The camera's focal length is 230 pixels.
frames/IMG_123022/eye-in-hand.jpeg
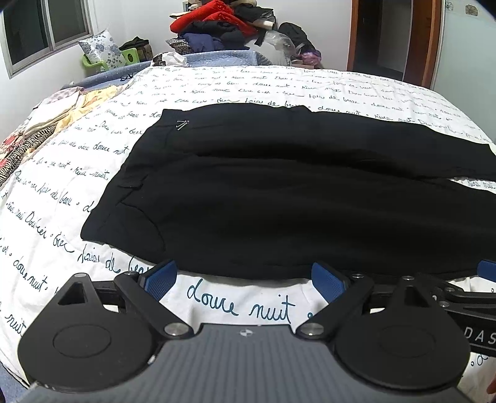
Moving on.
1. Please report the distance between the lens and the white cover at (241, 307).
about 17.5cm
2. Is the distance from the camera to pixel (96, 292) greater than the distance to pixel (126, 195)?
no
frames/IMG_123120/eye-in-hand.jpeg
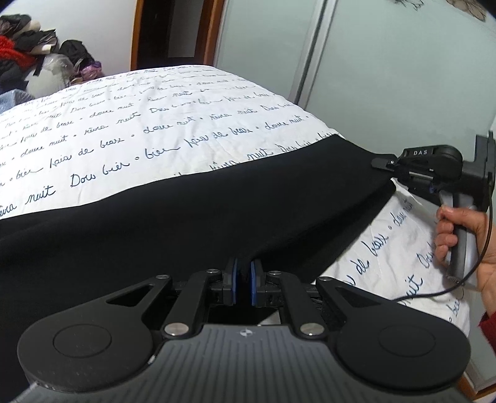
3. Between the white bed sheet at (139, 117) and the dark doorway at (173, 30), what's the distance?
about 385.8cm
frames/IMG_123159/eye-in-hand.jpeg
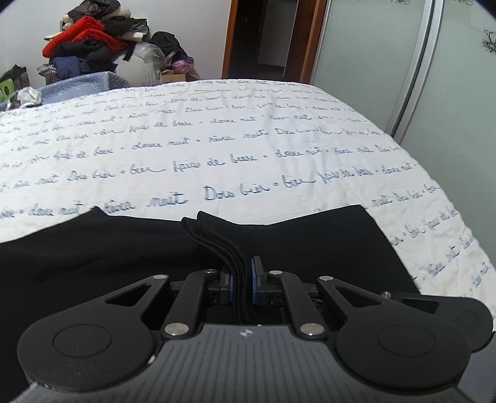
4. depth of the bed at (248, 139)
about 37.8cm
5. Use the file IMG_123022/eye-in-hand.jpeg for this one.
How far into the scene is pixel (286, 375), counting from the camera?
about 4.3cm
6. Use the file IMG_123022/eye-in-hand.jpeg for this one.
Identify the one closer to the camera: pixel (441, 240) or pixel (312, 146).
pixel (441, 240)
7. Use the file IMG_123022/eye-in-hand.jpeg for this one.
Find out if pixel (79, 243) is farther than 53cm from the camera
no
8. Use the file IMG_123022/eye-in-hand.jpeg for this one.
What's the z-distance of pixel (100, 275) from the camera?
about 19.8cm
